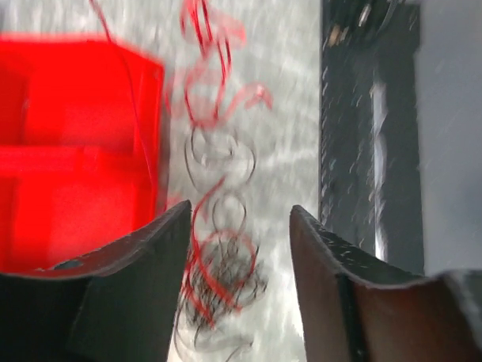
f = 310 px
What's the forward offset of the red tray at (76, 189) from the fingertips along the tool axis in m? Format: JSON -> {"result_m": 0.123}
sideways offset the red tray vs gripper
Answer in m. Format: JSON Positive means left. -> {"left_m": 0.194}
